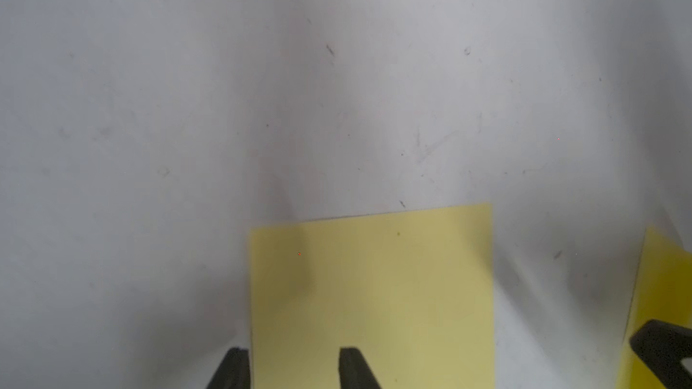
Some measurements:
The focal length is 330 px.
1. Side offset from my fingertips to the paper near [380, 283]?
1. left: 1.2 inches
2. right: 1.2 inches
2
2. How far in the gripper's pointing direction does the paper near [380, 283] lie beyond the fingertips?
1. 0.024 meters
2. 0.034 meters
2
